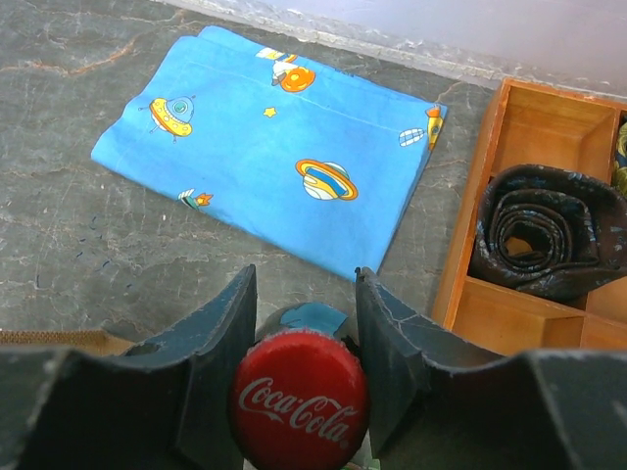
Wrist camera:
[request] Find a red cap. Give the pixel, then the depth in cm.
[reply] [301, 401], 9.2cm
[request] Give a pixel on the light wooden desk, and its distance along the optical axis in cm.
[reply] not in frame
